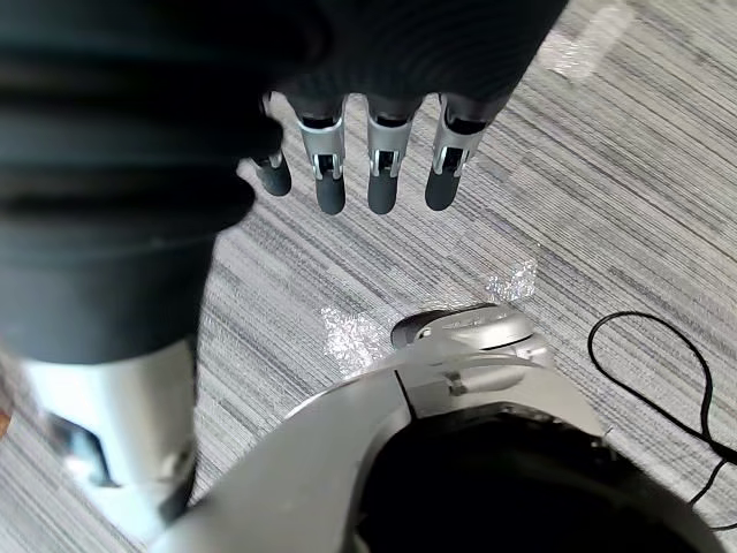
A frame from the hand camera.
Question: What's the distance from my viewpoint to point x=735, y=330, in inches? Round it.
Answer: 21

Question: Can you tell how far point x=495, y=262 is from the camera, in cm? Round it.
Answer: 57

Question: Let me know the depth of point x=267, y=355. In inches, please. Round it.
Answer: 24

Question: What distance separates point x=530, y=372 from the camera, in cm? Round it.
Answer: 16

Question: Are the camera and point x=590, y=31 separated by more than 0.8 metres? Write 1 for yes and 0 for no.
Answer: 0

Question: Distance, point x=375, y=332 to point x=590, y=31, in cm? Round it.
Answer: 60

